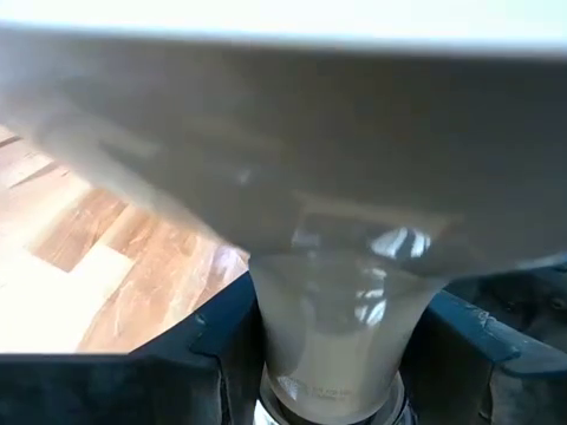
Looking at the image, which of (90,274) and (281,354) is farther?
(90,274)

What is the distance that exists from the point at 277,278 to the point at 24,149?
0.43 meters

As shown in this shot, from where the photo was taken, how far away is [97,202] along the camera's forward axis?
405 mm

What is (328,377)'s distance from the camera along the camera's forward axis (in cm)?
7.8

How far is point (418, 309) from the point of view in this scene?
7.4cm

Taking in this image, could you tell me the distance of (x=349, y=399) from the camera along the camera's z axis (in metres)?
0.08

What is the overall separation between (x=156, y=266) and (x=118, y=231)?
5.3 centimetres

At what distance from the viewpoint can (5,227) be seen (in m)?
0.31

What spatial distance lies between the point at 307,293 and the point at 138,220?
15.48 inches

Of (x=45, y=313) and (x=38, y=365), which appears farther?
(x=45, y=313)

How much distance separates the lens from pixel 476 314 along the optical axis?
0.243 feet

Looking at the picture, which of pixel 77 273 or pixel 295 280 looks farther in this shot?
pixel 77 273

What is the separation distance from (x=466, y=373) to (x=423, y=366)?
0.02 meters

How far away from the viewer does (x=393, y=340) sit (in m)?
0.08

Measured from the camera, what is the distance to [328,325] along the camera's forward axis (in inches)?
2.81

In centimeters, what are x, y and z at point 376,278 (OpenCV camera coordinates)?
(1.6, 1.2, 6.8)

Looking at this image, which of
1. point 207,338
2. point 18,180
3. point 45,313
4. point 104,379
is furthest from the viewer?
point 18,180

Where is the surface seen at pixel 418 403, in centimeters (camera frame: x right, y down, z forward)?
(2.9, 4.1, 8.1)

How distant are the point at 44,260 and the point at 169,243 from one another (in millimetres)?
134

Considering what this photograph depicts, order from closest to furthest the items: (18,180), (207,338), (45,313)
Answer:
(207,338)
(45,313)
(18,180)

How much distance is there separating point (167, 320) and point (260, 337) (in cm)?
29.0

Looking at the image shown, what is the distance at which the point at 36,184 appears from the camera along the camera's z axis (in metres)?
0.37

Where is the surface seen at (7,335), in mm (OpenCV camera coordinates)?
(-186, 83, 254)
